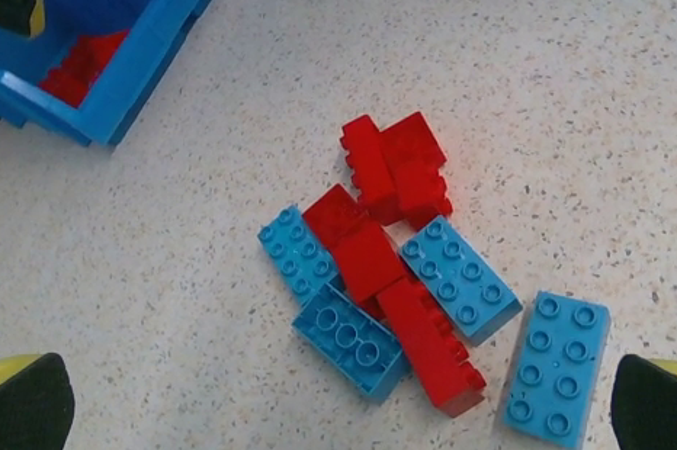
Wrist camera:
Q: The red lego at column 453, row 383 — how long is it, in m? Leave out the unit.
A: 0.068
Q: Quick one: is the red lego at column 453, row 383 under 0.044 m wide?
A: yes
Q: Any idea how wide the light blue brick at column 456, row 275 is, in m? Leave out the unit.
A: 0.031
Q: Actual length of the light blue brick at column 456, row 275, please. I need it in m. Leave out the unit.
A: 0.065
